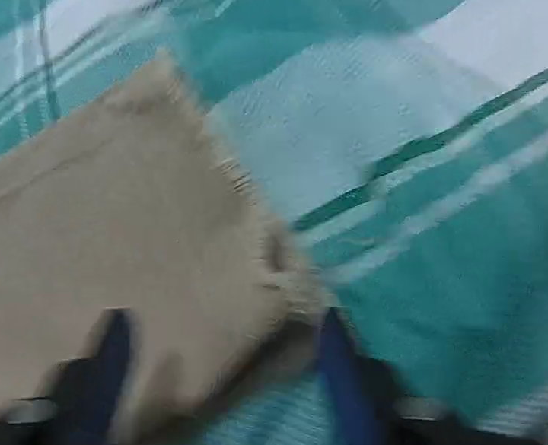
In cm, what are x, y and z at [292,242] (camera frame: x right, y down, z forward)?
(0.7, 0.7, 16.9)

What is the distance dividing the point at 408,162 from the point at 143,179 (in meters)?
0.11

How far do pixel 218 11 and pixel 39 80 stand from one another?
0.12m

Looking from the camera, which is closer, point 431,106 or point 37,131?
point 431,106

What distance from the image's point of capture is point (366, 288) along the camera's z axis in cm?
15.8

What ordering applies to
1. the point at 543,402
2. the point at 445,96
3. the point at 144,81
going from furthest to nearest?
1. the point at 144,81
2. the point at 445,96
3. the point at 543,402

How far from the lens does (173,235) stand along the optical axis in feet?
0.59

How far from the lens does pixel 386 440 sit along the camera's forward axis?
78mm

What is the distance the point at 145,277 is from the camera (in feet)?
0.58

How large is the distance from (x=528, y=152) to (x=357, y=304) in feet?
0.27

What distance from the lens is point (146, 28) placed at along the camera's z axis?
240mm

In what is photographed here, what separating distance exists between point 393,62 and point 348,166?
5.3cm

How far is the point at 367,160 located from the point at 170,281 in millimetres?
87

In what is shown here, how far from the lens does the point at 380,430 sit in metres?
0.08

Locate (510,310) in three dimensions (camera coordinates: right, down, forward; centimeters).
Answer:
(8.0, 3.0, 14.3)

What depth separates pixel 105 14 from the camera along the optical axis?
25.6cm

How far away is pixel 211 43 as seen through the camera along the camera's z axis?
22.0 centimetres

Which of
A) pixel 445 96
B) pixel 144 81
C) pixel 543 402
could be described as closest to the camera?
pixel 543 402

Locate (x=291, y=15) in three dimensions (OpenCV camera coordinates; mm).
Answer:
(10, -99, 211)

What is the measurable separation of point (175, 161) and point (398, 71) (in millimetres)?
101

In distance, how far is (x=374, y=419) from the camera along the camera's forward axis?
82 millimetres

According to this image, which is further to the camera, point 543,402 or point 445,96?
point 445,96
